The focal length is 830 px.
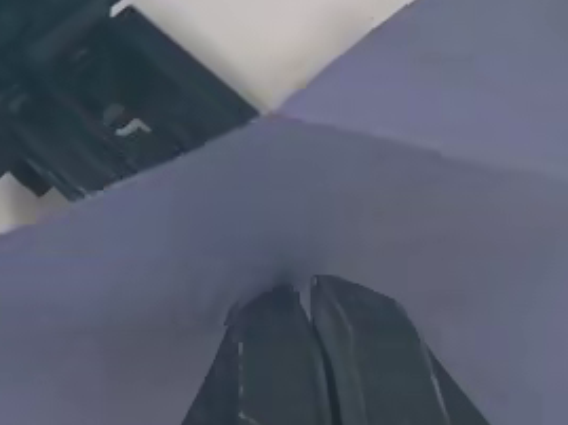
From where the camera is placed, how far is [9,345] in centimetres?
9.0

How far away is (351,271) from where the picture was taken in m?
0.104

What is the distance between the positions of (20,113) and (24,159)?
1.3 cm

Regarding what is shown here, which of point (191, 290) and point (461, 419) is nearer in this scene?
point (461, 419)

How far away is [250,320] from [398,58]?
3.5 centimetres

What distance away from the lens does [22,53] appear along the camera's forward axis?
144 mm

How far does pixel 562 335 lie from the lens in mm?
122

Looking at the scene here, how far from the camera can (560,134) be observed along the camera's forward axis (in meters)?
0.112

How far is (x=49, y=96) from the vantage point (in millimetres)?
150

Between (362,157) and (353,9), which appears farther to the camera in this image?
(353,9)

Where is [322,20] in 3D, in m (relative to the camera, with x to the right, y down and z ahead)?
(0.010, -0.051, 0.222)

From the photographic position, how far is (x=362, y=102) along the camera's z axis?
0.307 feet

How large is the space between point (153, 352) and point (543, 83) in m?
0.059

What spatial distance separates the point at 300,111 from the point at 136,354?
0.035 m

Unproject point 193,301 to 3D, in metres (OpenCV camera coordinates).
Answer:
(-0.011, 0.010, 0.097)

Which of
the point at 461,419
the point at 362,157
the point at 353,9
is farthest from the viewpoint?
the point at 353,9

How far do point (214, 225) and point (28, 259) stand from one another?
2.1cm

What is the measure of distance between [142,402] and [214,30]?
151 millimetres

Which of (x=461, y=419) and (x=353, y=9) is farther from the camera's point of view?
(x=353, y=9)

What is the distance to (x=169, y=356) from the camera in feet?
0.325

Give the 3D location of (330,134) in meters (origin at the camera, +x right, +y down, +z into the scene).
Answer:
(0.005, -0.009, 0.092)

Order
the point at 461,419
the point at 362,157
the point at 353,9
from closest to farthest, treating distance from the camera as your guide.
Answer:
the point at 461,419 < the point at 362,157 < the point at 353,9

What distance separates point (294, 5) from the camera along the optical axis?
0.753 feet
